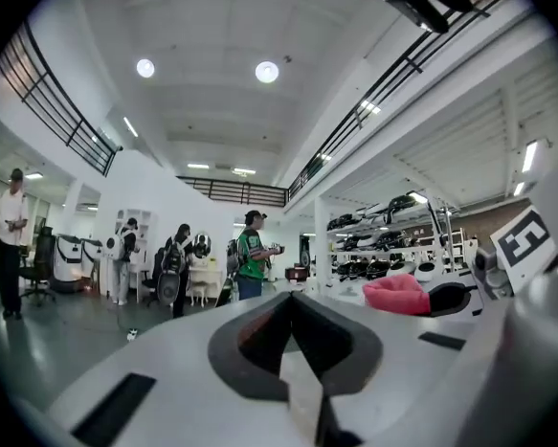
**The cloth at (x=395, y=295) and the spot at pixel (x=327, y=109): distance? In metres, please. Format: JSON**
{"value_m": 4.52}

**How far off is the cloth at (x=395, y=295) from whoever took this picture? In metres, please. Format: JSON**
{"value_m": 0.11}

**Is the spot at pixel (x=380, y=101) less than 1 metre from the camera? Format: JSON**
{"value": false}

